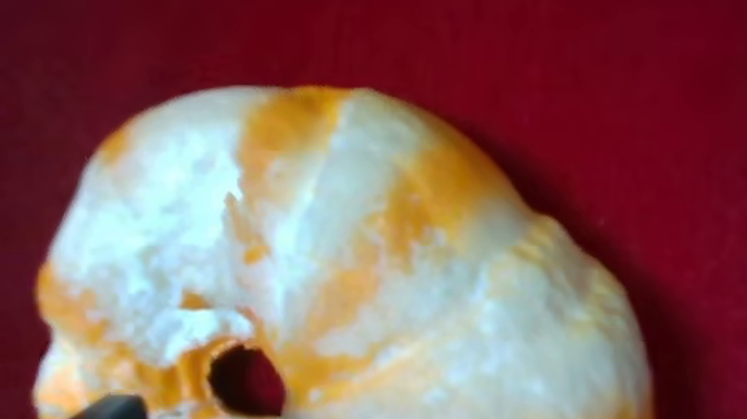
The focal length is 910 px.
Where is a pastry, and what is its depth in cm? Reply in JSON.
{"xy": [395, 342], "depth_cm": 12.8}
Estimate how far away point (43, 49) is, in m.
0.16
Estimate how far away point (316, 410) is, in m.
0.13
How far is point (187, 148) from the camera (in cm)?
13.9
